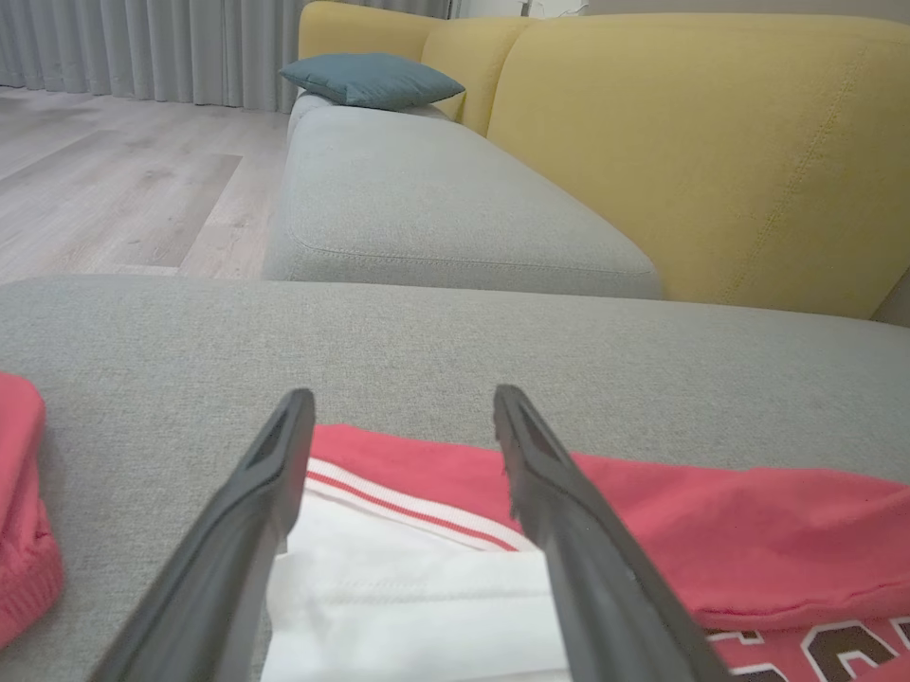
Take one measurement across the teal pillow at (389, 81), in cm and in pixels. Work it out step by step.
Real span ~ 65.1 cm
Endpoints: (281, 70), (464, 89)
Span in the image = sqrt((464 - 281)**2 + (89 - 70)**2) = 184 px
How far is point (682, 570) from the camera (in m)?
0.190
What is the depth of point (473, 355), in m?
0.318
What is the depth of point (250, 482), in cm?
7.7
